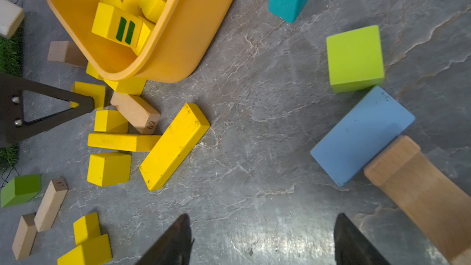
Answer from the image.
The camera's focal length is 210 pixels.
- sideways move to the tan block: 14.2 centimeters left
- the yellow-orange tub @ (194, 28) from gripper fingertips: 15.2 centimeters
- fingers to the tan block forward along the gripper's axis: 14.3 centimeters
